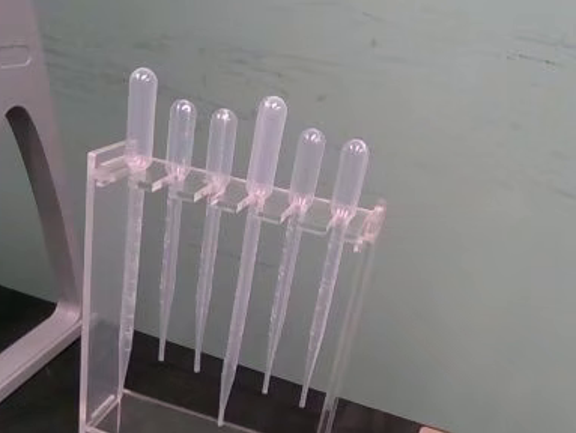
(1) How far does pixel 456,74 lie from the point of view of this shot? Use a full sentence.
Solution: In camera coordinates, pixel 456,74 has a depth of 63.0 cm.
(2) From this vantage point, how far off is pixel 518,305? Use a full sentence.
Solution: Pixel 518,305 is at a depth of 69.0 cm.
(3) How far back from the lens is pixel 400,20? Use a full sentence.
Solution: In this image, the depth of pixel 400,20 is roughly 63.2 cm.
